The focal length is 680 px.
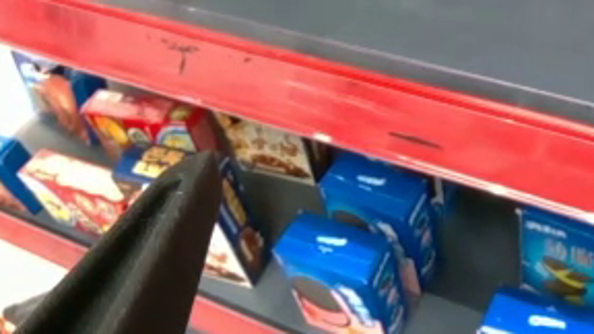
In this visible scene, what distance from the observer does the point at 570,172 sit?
10.45 inches

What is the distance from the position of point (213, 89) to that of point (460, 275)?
40.8 cm

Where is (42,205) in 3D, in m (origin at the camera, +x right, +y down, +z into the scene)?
(-0.293, 0.047, 0.875)

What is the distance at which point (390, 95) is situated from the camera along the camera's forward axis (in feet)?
1.00

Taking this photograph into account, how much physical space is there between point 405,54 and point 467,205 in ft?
1.52

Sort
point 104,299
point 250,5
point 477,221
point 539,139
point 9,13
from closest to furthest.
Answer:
1. point 104,299
2. point 539,139
3. point 250,5
4. point 9,13
5. point 477,221

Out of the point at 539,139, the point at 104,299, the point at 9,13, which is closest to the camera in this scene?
the point at 104,299

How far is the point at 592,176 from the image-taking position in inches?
10.23

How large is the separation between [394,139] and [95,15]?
0.613ft

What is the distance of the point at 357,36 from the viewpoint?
32.2 cm

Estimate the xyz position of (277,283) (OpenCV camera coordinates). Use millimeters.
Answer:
(-18, 127, 744)

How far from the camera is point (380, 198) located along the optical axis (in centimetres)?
60.8

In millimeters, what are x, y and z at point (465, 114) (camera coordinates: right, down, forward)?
(73, -23, 285)

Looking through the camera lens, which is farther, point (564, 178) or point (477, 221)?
point (477, 221)

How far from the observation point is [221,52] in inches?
13.93

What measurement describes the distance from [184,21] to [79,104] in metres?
0.55

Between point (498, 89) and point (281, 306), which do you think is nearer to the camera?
point (498, 89)

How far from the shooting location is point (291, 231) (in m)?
0.61

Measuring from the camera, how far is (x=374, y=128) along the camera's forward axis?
12.58 inches

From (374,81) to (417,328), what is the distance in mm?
414

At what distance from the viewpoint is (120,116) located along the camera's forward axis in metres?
0.82

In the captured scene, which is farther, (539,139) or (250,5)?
(250,5)

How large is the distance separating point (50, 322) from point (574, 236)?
20.38 inches
